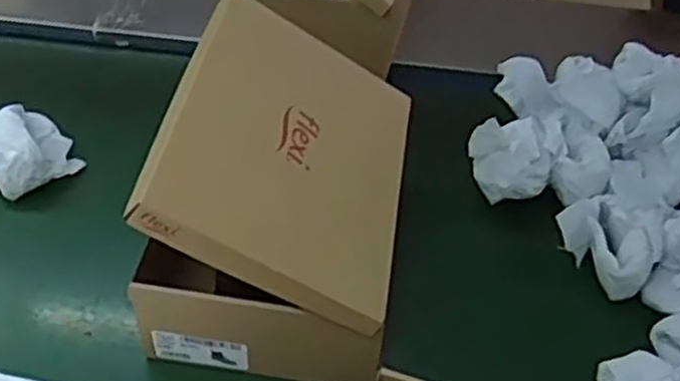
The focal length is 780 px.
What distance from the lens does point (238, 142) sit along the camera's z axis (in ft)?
2.500

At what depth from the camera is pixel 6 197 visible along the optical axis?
38.80 inches

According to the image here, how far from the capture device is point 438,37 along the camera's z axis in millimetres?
1346

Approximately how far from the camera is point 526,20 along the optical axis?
4.019ft

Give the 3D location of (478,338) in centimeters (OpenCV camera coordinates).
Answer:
(20.0, 21.4, 113.2)

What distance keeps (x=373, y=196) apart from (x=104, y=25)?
661 mm

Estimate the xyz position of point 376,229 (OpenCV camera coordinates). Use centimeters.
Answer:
(3.8, 4.1, 81.7)

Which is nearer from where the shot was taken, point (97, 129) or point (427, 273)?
point (97, 129)

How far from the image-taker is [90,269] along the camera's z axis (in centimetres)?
94.9

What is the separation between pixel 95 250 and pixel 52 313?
0.117 meters

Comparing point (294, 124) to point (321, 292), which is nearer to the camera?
point (321, 292)

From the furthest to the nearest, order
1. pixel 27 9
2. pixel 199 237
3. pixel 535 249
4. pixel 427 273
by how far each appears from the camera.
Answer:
1. pixel 27 9
2. pixel 427 273
3. pixel 535 249
4. pixel 199 237

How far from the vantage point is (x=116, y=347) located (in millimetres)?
856

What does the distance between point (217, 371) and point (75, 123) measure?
0.425 metres

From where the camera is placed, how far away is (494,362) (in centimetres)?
112.6

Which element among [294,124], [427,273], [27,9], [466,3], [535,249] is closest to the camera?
[294,124]

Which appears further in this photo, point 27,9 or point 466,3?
point 27,9

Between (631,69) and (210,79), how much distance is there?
0.593 m

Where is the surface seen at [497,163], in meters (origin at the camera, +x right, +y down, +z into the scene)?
(0.201, -0.034, 1.004)

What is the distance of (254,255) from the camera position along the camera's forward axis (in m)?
0.710

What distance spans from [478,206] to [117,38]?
638mm

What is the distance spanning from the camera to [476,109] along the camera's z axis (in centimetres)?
113.3

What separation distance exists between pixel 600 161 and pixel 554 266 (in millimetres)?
143
